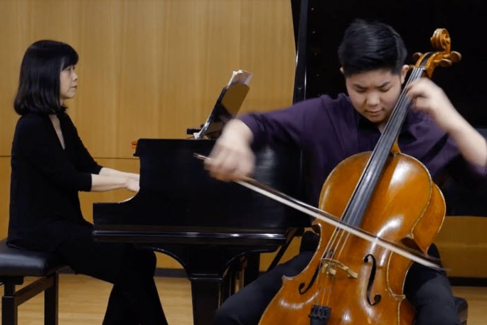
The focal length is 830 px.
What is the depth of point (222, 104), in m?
2.782
